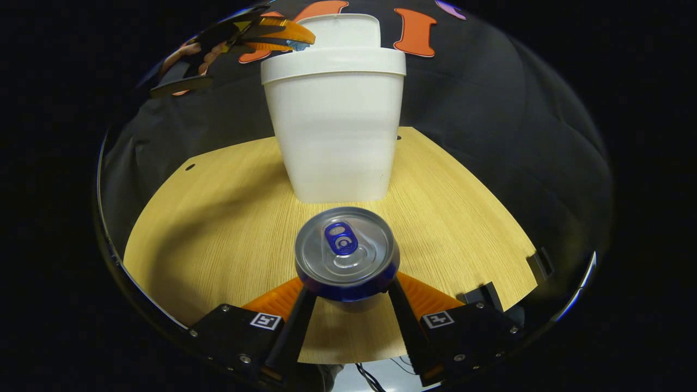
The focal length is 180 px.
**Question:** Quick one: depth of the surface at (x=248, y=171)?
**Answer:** Around 36.7 cm

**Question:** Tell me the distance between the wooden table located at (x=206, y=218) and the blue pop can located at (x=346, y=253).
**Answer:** Around 31.4 cm

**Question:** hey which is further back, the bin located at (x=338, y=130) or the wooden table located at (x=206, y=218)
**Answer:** The wooden table

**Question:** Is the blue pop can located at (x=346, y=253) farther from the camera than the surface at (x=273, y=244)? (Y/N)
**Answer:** N

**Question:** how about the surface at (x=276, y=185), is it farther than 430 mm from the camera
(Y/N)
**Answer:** N

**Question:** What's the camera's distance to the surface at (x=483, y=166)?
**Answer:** Around 57.2 cm

